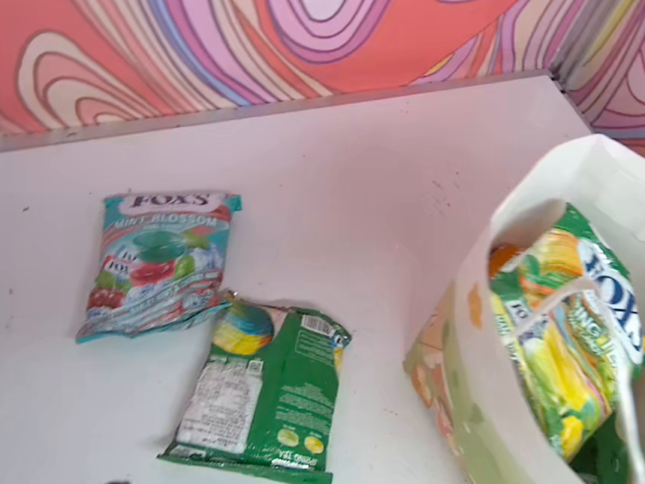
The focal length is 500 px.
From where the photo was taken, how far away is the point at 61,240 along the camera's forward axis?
21.16 inches

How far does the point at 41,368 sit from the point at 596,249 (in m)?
0.463

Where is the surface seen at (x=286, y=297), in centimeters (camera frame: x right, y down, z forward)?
(-3.3, 5.3, 53.2)

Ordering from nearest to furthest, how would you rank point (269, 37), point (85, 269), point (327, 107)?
point (85, 269)
point (269, 37)
point (327, 107)

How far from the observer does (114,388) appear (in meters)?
0.469

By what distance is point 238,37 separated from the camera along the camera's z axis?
61.3cm

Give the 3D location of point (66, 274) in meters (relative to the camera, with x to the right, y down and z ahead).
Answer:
(-0.242, 0.028, 0.519)

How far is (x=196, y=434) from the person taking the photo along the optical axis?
16.88 inches

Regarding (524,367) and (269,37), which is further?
(269,37)

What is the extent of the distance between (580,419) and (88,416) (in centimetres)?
38.8

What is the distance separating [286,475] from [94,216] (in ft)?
1.050

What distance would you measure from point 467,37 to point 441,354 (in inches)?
20.65

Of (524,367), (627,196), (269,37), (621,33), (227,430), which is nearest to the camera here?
(524,367)

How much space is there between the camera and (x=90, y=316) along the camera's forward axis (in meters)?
0.477

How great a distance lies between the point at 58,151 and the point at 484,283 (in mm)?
503

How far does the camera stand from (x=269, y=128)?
2.141 ft

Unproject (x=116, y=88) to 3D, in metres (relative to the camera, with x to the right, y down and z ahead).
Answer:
(-0.235, -0.168, 0.613)

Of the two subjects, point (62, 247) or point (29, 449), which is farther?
point (62, 247)

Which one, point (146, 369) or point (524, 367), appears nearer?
point (524, 367)

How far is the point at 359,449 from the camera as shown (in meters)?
0.463

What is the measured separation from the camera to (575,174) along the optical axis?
13.10 inches

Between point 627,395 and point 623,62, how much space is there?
63.0cm

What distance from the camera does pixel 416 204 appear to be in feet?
2.033
